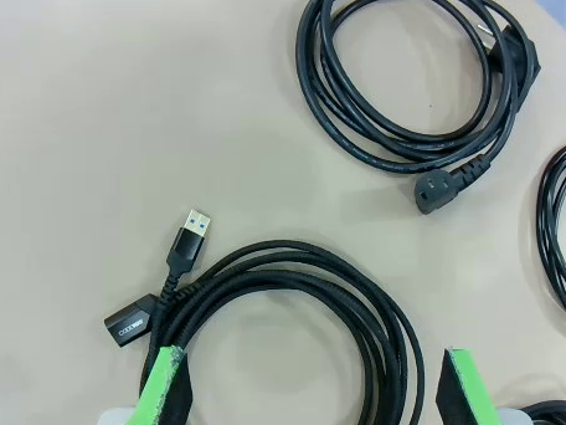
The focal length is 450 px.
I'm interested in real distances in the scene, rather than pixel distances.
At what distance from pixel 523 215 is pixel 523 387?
0.120 m

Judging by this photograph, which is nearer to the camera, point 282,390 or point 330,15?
point 282,390

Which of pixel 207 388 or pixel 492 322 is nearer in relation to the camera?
pixel 207 388

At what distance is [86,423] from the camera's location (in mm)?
220

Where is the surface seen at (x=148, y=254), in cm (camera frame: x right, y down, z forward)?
(-7.6, 2.3, 24.3)

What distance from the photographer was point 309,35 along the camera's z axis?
0.271 meters

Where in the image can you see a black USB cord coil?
(286, 370)

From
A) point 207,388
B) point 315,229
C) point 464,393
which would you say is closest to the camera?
point 464,393

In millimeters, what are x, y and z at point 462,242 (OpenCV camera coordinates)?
(114, 18, 269)

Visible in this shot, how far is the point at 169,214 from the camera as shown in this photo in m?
0.248

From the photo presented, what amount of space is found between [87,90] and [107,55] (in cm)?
2.7

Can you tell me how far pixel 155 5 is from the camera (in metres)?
0.271

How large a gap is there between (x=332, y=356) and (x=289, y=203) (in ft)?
0.301

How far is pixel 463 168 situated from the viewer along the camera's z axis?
0.258 m

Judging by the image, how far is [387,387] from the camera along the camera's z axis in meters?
0.236

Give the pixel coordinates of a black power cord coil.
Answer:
(411, 72)

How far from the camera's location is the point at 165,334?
0.734ft

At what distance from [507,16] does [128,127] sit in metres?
0.266

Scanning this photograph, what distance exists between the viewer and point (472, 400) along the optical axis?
0.323 feet
